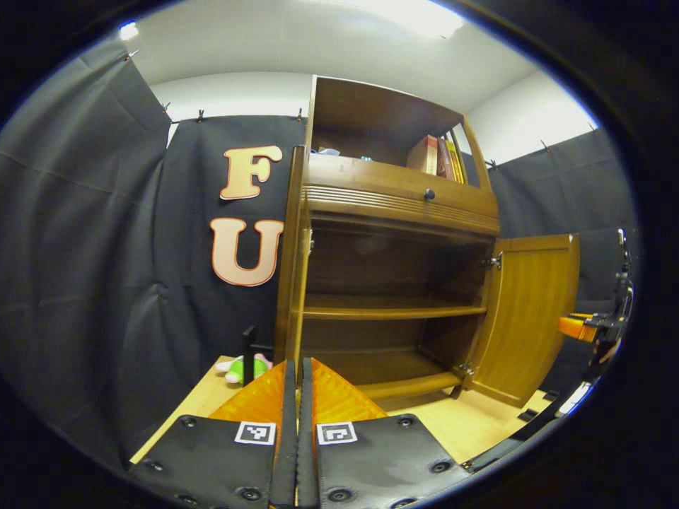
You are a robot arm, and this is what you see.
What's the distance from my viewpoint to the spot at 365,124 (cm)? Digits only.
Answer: 79.9
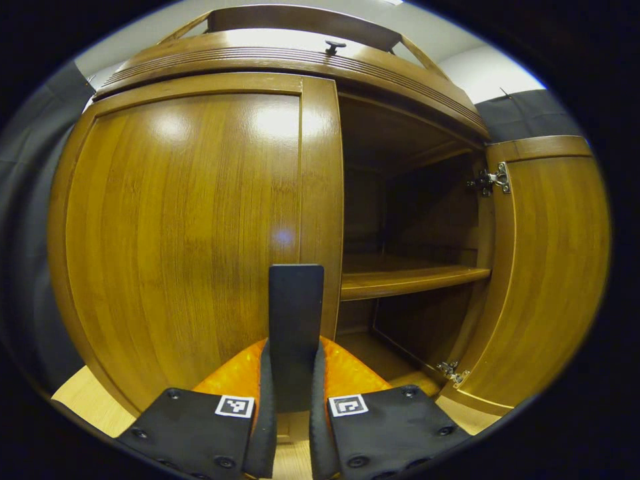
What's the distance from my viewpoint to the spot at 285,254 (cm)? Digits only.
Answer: 14.1
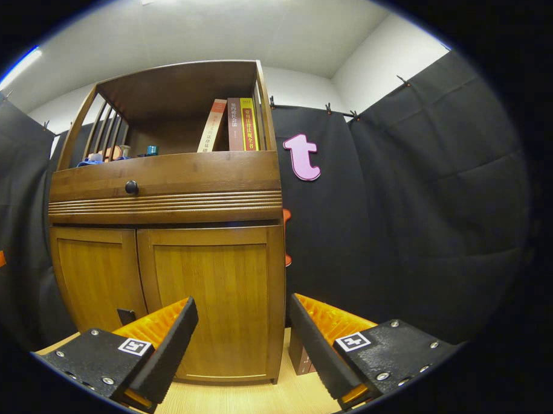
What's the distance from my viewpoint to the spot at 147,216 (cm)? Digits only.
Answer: 29.1
